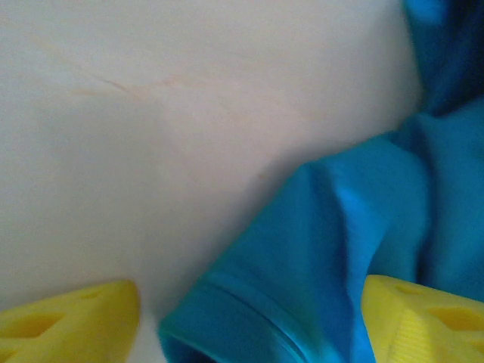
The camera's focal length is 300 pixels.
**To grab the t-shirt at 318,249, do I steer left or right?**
right

